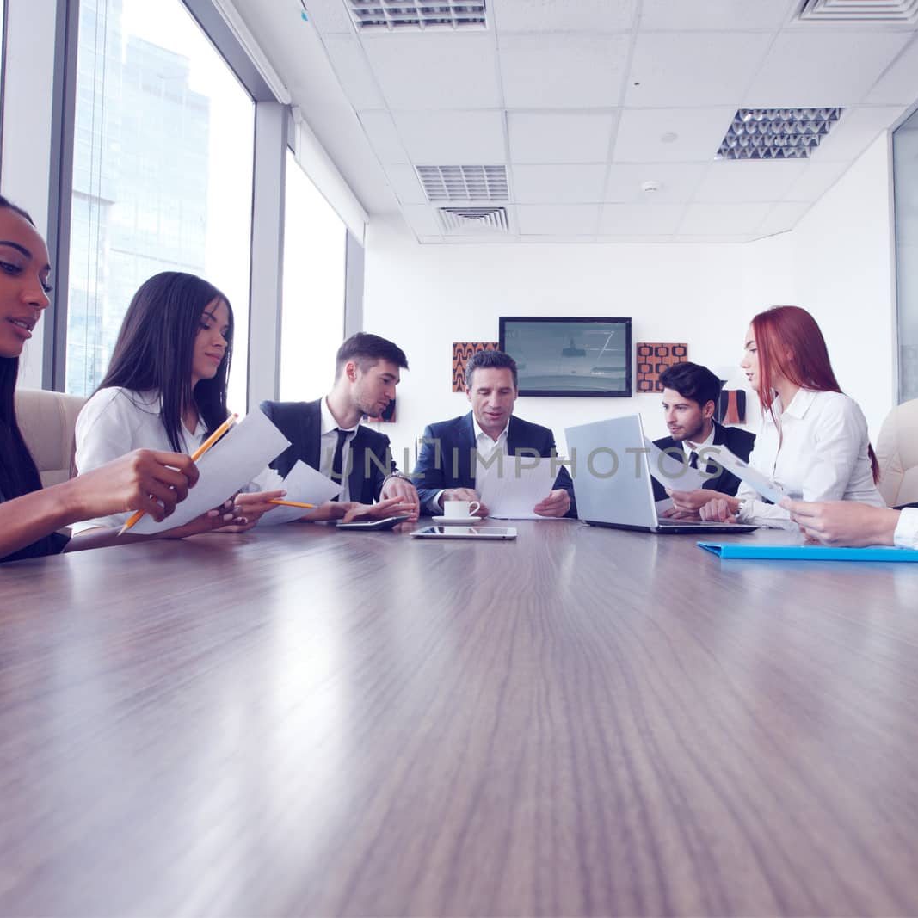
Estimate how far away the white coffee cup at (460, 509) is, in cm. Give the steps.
Endpoints: (442, 509), (481, 509)
Physical size ≈ 9.7 cm
Size in the image = 481 - 442 = 39 px
Focal length ≈ 670 px
Distance from the camera = focal length · physical size / size in the image = 670 · 9.7 / 39 = 166.6 cm
